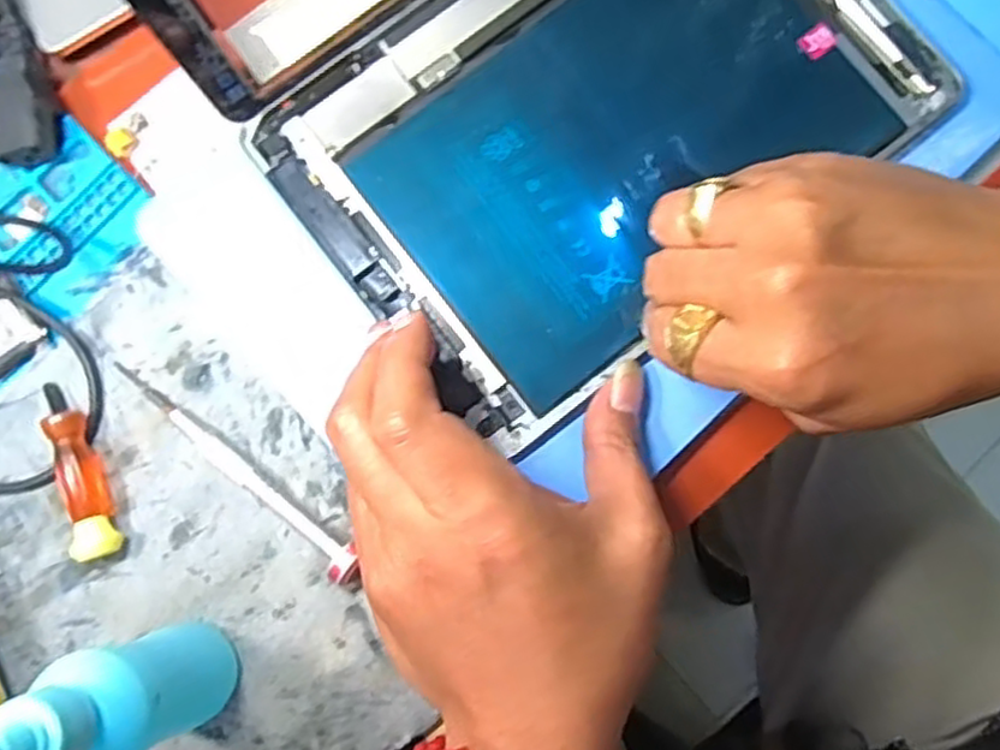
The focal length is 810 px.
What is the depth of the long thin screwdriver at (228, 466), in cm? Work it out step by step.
Edges: (120, 362), (351, 586)
Physical span across the line of sight: about 11.8 cm
Apparent span = sqrt((351 - 120)^2 + (586 - 362)^2) = 322 px
Depth = focal length * physical span / apparent span = 810 * 11.8 / 322 = 29.7 cm
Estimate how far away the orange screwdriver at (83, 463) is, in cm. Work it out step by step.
Edges: (55, 384), (94, 562)
Physical span across the line of sight: about 6.7 cm
Apparent span = sqrt((94 - 55)^2 + (562 - 384)^2) = 182 px
Depth = focal length * physical span / apparent span = 810 * 6.7 / 182 = 29.8 cm
